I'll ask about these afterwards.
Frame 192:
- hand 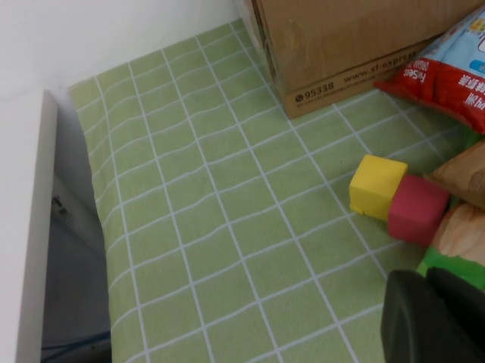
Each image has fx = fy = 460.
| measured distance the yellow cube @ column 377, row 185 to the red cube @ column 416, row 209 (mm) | 36 |
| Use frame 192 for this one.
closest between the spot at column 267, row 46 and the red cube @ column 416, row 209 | red cube @ column 416, row 209 |
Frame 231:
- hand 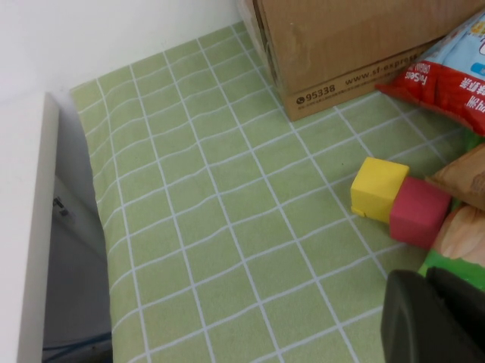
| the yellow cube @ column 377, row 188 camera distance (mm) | 361 |
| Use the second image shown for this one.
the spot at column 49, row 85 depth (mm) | 640 |
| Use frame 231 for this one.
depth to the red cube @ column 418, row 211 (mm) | 339 |
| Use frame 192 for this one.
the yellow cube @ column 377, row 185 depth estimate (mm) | 361 |
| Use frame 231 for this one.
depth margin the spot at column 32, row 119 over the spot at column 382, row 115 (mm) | 151 |
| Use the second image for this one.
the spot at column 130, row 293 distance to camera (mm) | 410 |
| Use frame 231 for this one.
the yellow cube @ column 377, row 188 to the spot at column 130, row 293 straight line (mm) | 231 |
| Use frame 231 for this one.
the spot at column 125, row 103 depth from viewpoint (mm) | 590 |
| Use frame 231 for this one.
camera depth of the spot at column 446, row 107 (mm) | 358 |
